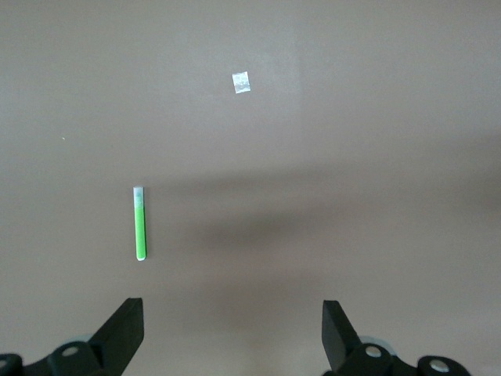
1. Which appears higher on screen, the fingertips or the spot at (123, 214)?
The spot at (123, 214) is higher in the photo.
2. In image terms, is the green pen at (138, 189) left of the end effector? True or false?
True
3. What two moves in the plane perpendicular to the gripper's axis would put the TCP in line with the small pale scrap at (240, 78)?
Go 0.009 meters left and 0.209 meters up.
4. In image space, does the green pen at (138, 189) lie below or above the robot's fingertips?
The green pen at (138, 189) appears above the robot's fingertips in the image.
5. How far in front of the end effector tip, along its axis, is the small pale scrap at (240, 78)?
0.324 meters from the fingertips.
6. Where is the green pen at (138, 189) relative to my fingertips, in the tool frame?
You'd move 0.183 meters left, 0.034 meters up and 0.348 meters forward.
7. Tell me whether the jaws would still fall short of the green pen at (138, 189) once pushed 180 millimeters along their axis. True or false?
True
